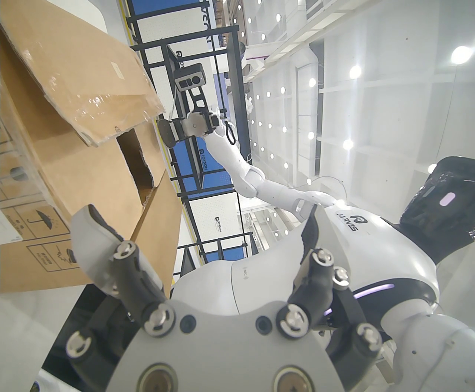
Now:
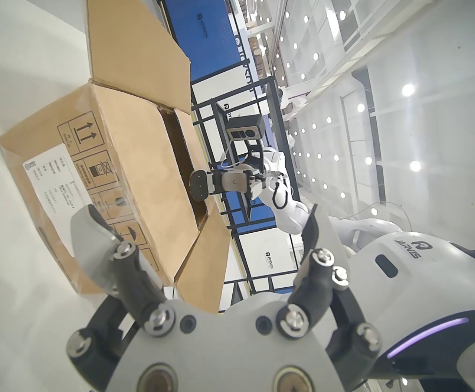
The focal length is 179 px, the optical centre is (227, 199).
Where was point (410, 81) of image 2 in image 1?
[358, 64]
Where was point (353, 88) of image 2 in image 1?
[308, 61]
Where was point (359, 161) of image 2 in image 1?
[303, 135]
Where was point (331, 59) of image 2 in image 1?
[292, 24]
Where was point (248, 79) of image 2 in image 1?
[205, 26]
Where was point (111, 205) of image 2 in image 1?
[5, 178]
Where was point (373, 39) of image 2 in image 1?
[334, 13]
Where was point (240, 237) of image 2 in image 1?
[191, 202]
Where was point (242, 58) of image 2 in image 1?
[200, 1]
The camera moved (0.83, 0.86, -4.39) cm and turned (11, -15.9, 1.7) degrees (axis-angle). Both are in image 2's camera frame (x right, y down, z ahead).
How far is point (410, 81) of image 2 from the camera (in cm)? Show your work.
Same point in image 1: (358, 64)
Lens distortion: too large to triangulate
Depth ≈ 322.7 cm
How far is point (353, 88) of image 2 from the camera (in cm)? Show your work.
Same point in image 1: (308, 61)
Lens distortion: too large to triangulate
Depth ≈ 439.7 cm
